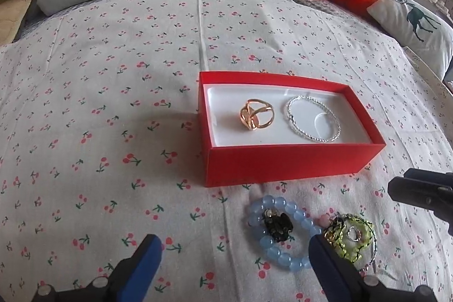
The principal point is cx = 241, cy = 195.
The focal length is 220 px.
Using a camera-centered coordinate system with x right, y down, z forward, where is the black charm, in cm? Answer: (3.9, 3.8, 18.0)
